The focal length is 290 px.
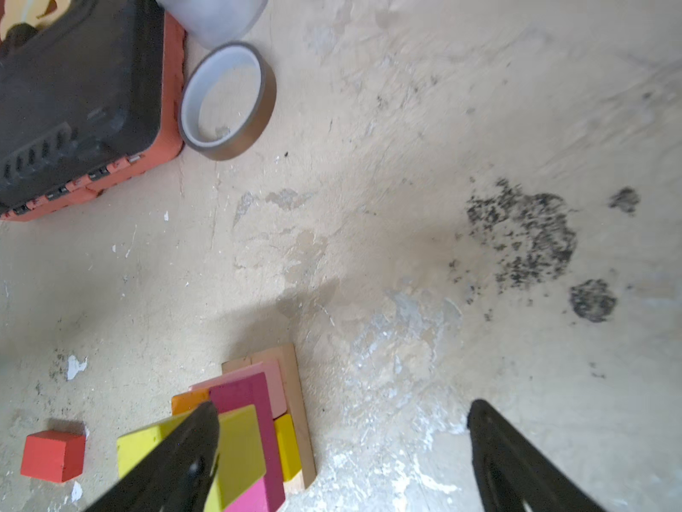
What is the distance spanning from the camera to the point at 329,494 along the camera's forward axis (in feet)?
0.558

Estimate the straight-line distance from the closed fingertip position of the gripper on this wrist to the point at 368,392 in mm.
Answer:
82

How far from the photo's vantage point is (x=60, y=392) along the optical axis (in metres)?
0.276

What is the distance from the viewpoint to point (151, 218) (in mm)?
267

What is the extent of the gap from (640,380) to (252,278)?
220 mm

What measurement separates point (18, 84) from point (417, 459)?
46.2 centimetres

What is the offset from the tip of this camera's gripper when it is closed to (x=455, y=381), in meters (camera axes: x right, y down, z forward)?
(0.063, 0.013, 0.061)

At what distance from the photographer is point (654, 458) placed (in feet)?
0.405

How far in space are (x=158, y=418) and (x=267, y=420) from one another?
0.443 ft

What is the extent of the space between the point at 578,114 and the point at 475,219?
7.3 cm

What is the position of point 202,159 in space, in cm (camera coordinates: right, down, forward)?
(-12.2, -8.0, 25.3)

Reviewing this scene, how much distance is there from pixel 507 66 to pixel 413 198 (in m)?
0.091

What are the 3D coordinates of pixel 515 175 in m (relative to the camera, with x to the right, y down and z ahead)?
(0.097, -0.042, 0.160)

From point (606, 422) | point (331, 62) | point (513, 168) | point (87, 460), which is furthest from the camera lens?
point (87, 460)

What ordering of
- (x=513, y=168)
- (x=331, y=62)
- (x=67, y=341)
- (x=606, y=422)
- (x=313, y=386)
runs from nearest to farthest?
(x=606, y=422) < (x=513, y=168) < (x=313, y=386) < (x=331, y=62) < (x=67, y=341)

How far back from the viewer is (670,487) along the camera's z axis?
0.395ft

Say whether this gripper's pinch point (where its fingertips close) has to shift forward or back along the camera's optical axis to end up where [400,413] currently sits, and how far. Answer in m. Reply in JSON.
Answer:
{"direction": "forward", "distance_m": 0.068}

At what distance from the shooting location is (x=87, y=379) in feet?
0.870

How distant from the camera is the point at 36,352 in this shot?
11.83 inches

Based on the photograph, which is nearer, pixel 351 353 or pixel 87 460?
pixel 351 353

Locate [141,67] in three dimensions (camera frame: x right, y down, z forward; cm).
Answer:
(-16.0, -14.2, 23.0)

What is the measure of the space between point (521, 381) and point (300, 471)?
0.418 ft

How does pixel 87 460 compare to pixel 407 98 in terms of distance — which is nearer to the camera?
pixel 407 98

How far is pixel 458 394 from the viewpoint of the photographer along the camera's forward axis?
0.154m

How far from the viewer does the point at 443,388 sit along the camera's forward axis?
0.515 ft

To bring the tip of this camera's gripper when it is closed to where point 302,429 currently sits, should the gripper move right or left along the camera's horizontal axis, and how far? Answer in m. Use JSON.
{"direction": "left", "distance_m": 0.022}

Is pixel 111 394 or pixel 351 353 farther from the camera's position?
pixel 111 394
